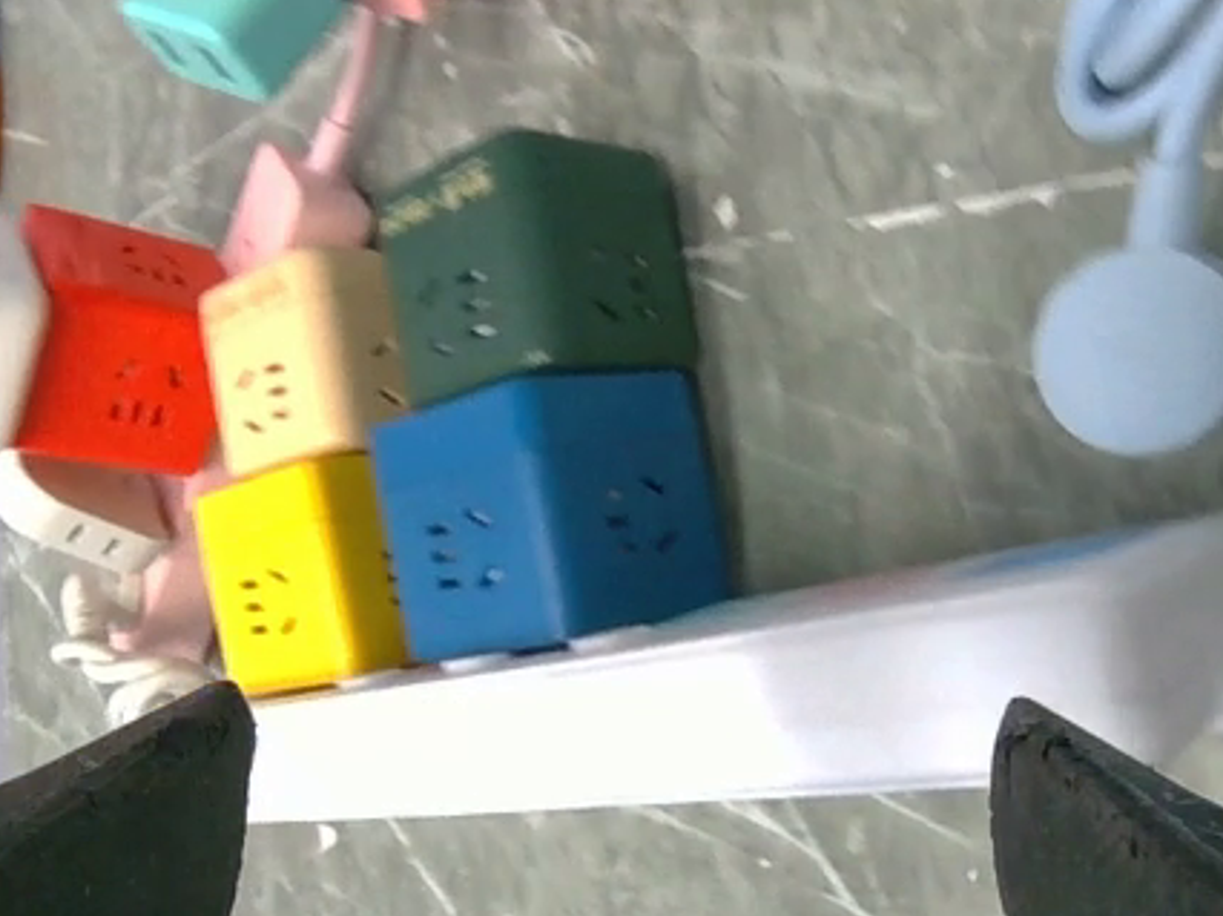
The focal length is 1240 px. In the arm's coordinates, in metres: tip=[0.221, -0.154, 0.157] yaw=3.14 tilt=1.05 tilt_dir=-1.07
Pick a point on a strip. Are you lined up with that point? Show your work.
Strip: pixel (750, 710)
Where the gripper would land, going straight down: (865, 683)
Offset right in the image ≈ -0.023 m
Offset up in the image ≈ -0.006 m
Image right, in the arm's axes = (cos(yaw), sin(yaw)) = (cos(3.14), sin(3.14)) = (-1.000, 0.002)
Image up, in the arm's axes = (-sin(yaw), cos(yaw)) = (-0.002, -1.000)
Move = offset right × image right + offset up × image up = -0.023 × (-1.000, 0.002) + (-0.006) × (-0.002, -1.000) = (0.023, 0.006) m
Target = tip + move = (0.221, -0.154) + (0.023, 0.006) = (0.244, -0.148) m
Length of the move = √(0.023² + 0.006²) = 0.024 m
Lined up (within 0.02 m)? 0.024 ≥ 0.02, so no
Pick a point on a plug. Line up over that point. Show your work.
Plug: pixel (1149, 351)
Where the gripper would land, going straight down: (865, 683)
Offset right in the image ≈ 0.026 m
Offset up in the image ≈ 0.055 m
Image right, in the arm's axes = (cos(yaw), sin(yaw)) = (cos(3.14), sin(3.14)) = (-1.000, 0.002)
Image up, in the arm's axes = (-sin(yaw), cos(yaw)) = (-0.002, -1.000)
Move = offset right × image right + offset up × image up = 0.026 × (-1.000, 0.002) + 0.055 × (-0.002, -1.000) = (-0.026, -0.055) m
Target = tip + move = (0.221, -0.154) + (-0.026, -0.055) = (0.195, -0.209) m
Length of the move = √((-0.026)² + (-0.055)²) = 0.061 m
Lined up to begin with (within 0.02 m)? 0.061 ≥ 0.02, so no
